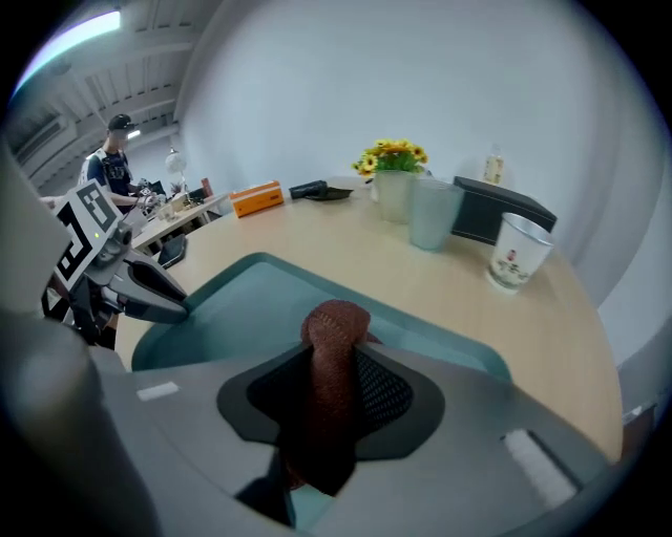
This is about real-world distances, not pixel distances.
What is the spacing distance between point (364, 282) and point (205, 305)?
21.6 cm

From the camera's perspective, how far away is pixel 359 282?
0.192 meters

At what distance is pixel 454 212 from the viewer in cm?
17.9

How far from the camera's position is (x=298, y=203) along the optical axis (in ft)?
1.517

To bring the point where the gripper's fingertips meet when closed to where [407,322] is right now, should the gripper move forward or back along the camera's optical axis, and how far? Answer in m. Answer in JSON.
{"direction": "forward", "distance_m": 0.031}

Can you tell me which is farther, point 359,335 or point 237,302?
point 237,302

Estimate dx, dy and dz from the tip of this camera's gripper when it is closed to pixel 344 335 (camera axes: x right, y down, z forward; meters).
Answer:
(0.014, -0.006, -0.008)

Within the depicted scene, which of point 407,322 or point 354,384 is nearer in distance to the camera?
point 354,384

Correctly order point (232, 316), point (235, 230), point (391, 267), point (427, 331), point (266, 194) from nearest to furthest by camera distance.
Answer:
point (427, 331) → point (232, 316) → point (391, 267) → point (235, 230) → point (266, 194)

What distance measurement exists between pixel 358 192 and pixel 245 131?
4.362 feet

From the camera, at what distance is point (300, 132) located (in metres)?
0.770

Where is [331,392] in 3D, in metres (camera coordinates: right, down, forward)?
(-0.002, 0.081, 0.083)

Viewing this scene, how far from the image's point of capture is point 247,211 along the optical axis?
42.7 cm

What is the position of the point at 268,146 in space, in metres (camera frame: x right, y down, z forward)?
(-0.500, -0.892, 0.972)

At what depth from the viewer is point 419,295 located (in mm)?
168

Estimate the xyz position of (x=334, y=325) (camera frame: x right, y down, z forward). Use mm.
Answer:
(0, 41, 101)

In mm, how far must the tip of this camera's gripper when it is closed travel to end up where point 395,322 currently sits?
76

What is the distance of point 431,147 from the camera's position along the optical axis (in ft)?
1.593

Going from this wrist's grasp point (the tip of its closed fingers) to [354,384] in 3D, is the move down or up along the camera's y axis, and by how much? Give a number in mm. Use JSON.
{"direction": "down", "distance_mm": 28}

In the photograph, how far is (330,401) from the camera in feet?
0.265

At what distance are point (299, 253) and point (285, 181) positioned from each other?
1.078 meters

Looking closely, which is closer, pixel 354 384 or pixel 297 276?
pixel 354 384

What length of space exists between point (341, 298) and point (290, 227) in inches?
8.90

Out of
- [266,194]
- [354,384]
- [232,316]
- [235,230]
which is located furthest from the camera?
[266,194]

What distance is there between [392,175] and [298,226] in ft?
0.710

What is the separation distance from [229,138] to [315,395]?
2037mm

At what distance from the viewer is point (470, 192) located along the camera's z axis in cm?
20.4
